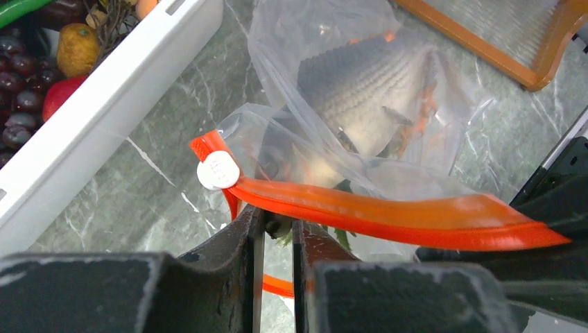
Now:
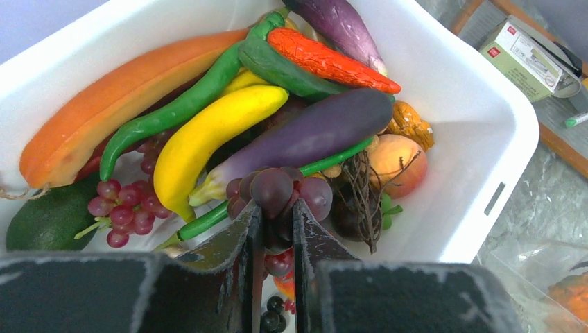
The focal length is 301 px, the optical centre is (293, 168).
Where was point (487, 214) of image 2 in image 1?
[170, 14]
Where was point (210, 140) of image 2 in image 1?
out of view
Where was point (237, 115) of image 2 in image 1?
out of view
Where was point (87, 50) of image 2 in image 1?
out of view
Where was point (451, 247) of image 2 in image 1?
[122, 42]
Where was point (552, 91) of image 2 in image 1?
out of view
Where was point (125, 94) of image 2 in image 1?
out of view
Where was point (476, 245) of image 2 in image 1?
[153, 40]
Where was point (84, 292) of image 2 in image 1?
on the gripper
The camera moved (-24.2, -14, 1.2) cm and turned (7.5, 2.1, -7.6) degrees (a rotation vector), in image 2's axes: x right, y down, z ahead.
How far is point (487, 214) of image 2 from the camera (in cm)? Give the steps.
Same point in image 1: (170, 14)
Lens distortion: small
With the camera's turn undone = (170, 14) rotated by (-7.5, -2.1, 7.6) degrees = (183, 44)
Shift in x = 183 - 487 = -304 px
Pixels from centre = 183 - 293 = -110 px
Depth = (focal length * move right - pixels from centre * move ahead) / shift = (301 * (-24.2) - (-110) * 1.2) / (-304) = (-7284.2 - (-132)) / (-304) = -7152.2 / (-304) = 23.5 cm
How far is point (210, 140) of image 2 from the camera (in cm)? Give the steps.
Same point in image 1: out of view, so can't triangulate
Depth ~ 25.1 cm
